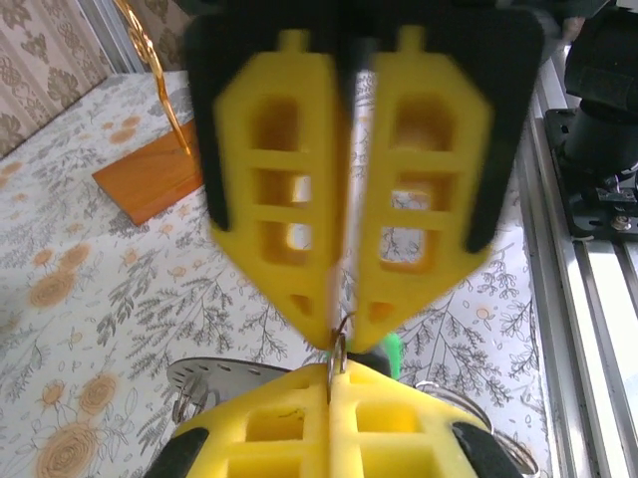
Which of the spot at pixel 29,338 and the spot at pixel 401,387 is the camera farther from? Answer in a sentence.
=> Comparing how far the spot at pixel 29,338 and the spot at pixel 401,387 are from the camera, the farther is the spot at pixel 29,338.
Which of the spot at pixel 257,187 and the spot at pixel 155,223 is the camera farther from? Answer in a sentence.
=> Comparing how far the spot at pixel 257,187 and the spot at pixel 155,223 are from the camera, the farther is the spot at pixel 155,223.
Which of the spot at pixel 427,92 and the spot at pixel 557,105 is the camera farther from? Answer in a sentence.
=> Comparing how far the spot at pixel 427,92 and the spot at pixel 557,105 are from the camera, the farther is the spot at pixel 557,105.
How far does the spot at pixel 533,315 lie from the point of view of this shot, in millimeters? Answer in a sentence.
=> The z-distance from the camera to the spot at pixel 533,315 is 287 millimetres.
